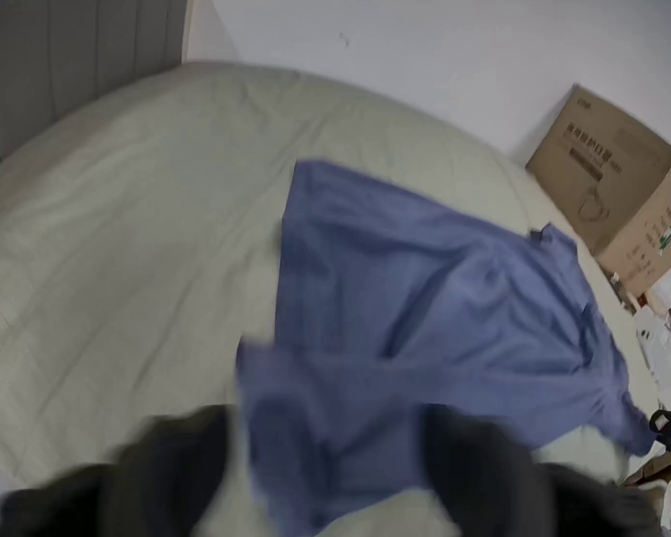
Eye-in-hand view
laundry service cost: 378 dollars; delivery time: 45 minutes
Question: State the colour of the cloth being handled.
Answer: Blue, slightly purplish

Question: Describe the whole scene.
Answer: A piece of fabric lies partly folded and wrinkled on a pale, sheet-like surface, with two blurry dark grippers at the bottom of the view. A cardboard box and some clutter sit off to the right, and a plain wall and a grey panelled surface are in the background.

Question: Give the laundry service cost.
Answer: 378 dollars

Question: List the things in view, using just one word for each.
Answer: cloth, sheet, grippers, box, wall, panel

Question: please estimate depth for the spot seen at 413,321
Roughly is fine.
Answer: 0.24m

